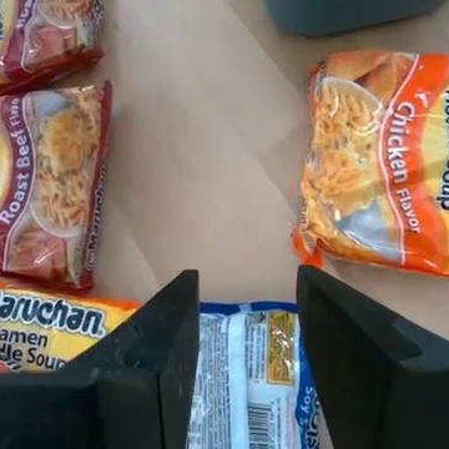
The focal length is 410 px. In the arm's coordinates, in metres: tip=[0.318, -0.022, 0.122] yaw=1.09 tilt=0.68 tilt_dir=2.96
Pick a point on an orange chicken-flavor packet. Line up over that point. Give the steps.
Orange chicken-flavor packet: pixel (410, 162)
Going straight down, the gripper lands at: (274, 318)
Gap right in the picture ≈ 0.073 m
Gap up in the picture ≈ 0.075 m
Picture right, in the arm's axes = (cos(yaw), sin(yaw)) = (cos(1.09), sin(1.09)) = (0.462, 0.887)
Picture up, in the arm's axes = (-sin(yaw), cos(yaw)) = (-0.887, 0.462)
Move = gap right × picture right + gap up × picture up = 0.073 × (0.462, 0.887) + 0.075 × (-0.887, 0.462) = (-0.033, 0.099) m
Target = tip + move = (0.318, -0.022) + (-0.033, 0.099) = (0.285, 0.077) m
Distance to move = √((-0.033)² + 0.099²) = 0.104 m
Lined up to begin with (within 0.02 m)? 0.104 ≥ 0.02, so no
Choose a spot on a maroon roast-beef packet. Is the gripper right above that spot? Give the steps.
Maroon roast-beef packet: pixel (31, 187)
Going straight down, the gripper lands at: (274, 318)
Gap right in the picture ≈ -0.142 m
Gap up in the picture ≈ 0.079 m
Picture right, in the arm's axes = (cos(yaw), sin(yaw)) = (cos(1.09), sin(1.09)) = (0.462, 0.887)
Picture up, in the arm's axes = (-sin(yaw), cos(yaw)) = (-0.887, 0.462)
Move = gap right × picture right + gap up × picture up = -0.142 × (0.462, 0.887) + 0.079 × (-0.887, 0.462) = (-0.136, -0.089) m
Target = tip + move = (0.318, -0.022) + (-0.136, -0.089) = (0.182, -0.111) m
Distance to move = √((-0.136)² + (-0.089)²) = 0.163 m
Lined up (within 0.02 m)? 0.163 ≥ 0.02, so no
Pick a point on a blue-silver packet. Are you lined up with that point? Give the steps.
Blue-silver packet: pixel (246, 362)
Going straight down, the gripper lands at: (274, 318)
Gap right in the picture ≈ -0.015 m
Gap up in the picture ≈ -0.021 m
Picture right, in the arm's axes = (cos(yaw), sin(yaw)) = (cos(1.09), sin(1.09)) = (0.462, 0.887)
Picture up, in the arm's axes = (-sin(yaw), cos(yaw)) = (-0.887, 0.462)
Move = gap right × picture right + gap up × picture up = -0.015 × (0.462, 0.887) + (-0.021) × (-0.887, 0.462) = (0.012, -0.023) m
Target = tip + move = (0.318, -0.022) + (0.012, -0.023) = (0.330, -0.045) m
Distance to move = √(0.012² + (-0.023)²) = 0.026 m
Lined up (within 0.02 m)? 0.026 ≥ 0.02, so no
